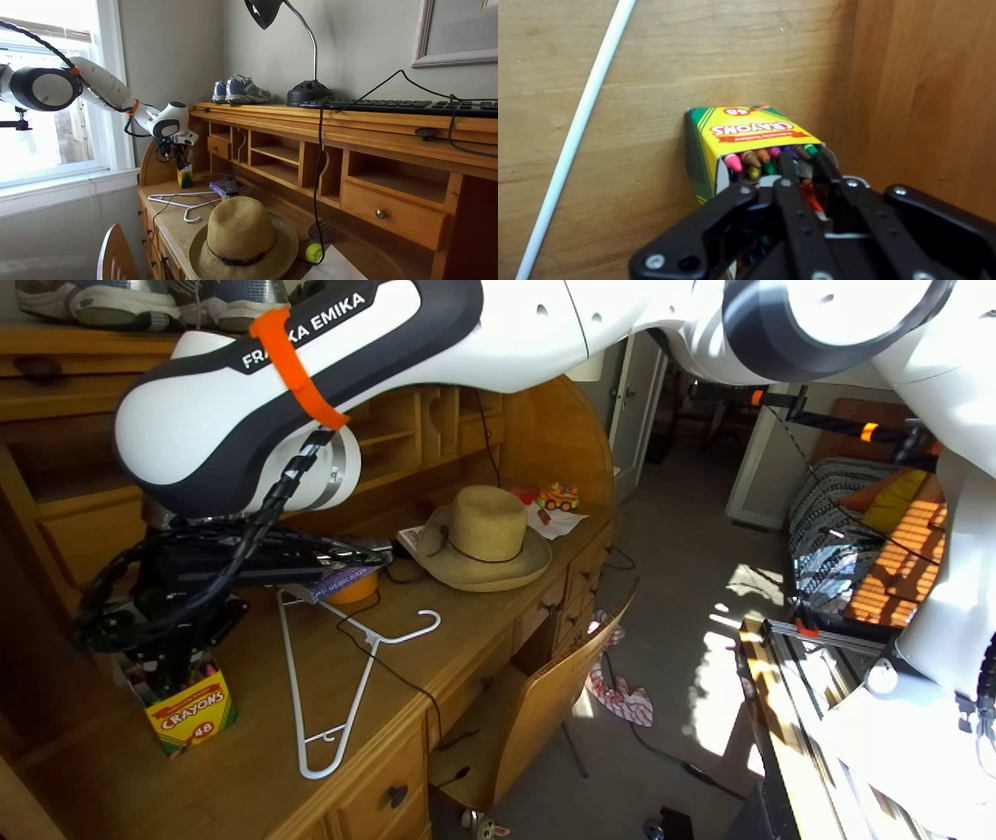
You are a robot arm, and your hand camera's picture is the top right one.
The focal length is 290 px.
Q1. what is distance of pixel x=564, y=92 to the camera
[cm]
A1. Roughly 19.2 cm from the viewpoint.

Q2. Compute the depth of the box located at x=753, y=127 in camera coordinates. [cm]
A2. Maybe 20.1 cm.

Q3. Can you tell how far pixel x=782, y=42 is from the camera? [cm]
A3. 24.0 cm or so.

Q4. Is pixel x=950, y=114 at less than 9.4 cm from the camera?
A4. Nope.

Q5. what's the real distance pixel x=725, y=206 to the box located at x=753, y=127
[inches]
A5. approx 3.9 in

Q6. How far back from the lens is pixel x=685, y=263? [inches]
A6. It's 3.3 in away.

